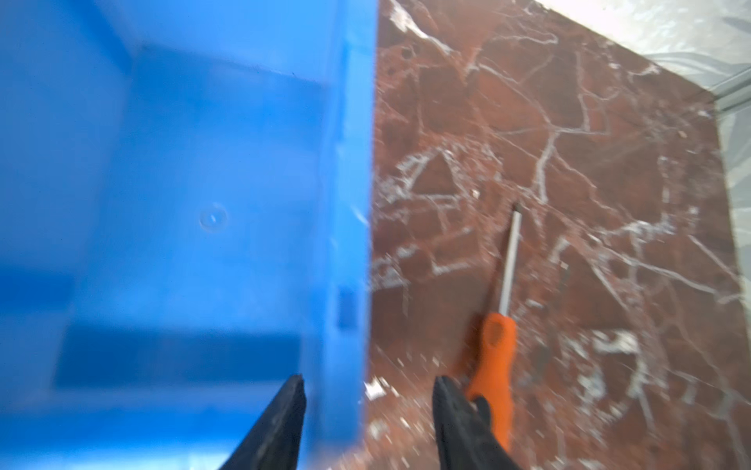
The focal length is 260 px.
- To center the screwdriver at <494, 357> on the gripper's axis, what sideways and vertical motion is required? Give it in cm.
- 9.1 cm to the right; 6.6 cm down.
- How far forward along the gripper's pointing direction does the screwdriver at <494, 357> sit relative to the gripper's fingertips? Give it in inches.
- 2.6 in.
